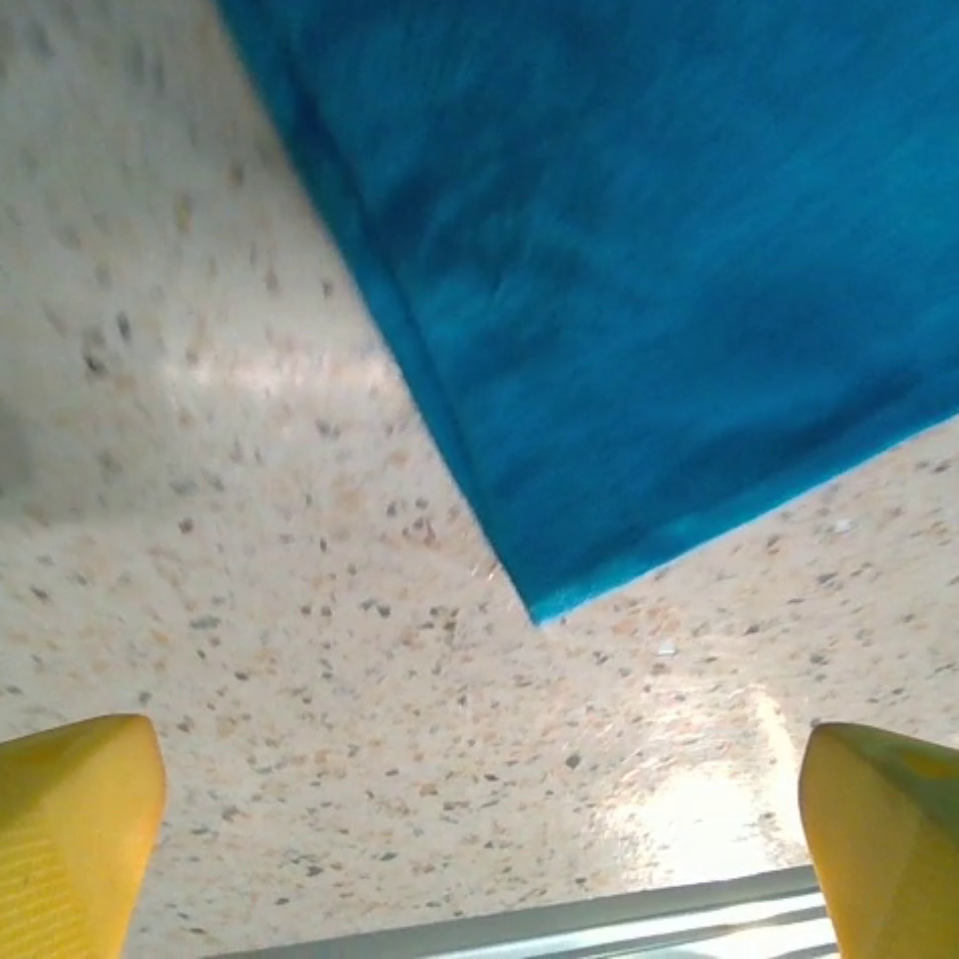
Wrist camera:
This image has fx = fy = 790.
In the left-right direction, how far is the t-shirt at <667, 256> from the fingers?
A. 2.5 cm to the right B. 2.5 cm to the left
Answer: A
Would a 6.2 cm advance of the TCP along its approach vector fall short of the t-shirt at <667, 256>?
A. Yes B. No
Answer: B
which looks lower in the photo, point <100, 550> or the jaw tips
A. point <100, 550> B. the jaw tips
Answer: B
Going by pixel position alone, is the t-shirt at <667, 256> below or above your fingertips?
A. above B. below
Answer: A
